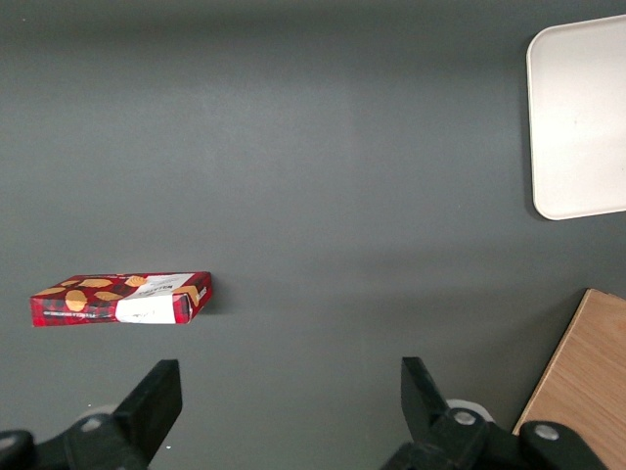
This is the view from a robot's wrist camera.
how about the surface at (564, 261), is it farther than 30 cm from the camera
=> Yes
What distance separates the surface at (152, 439) from the camera (cm)? Reply in plain English.
=> It's roughly 11.8 cm from the lens.
please estimate depth for the surface at (502, 122)
In cm, please. Reply in plain English.
=> Its depth is about 54.6 cm.
What's the distance between the surface at (564, 261) and the surface at (112, 92) (cm)? Reply in plain English.
=> Looks like 71.4 cm.
depth of the surface at (595, 275)
In cm, please. Reply in plain English.
=> Maybe 57.5 cm.
Report the depth value at the surface at (258, 96). In cm, please. Reply in plain English.
=> It's 54.2 cm away.
The surface at (446, 234) — depth (cm)? Reply in plain English.
=> About 56.8 cm.
What is the depth value of the surface at (112, 92) (cm)? Reply in plain English.
=> The surface at (112, 92) sits about 54.3 cm away.
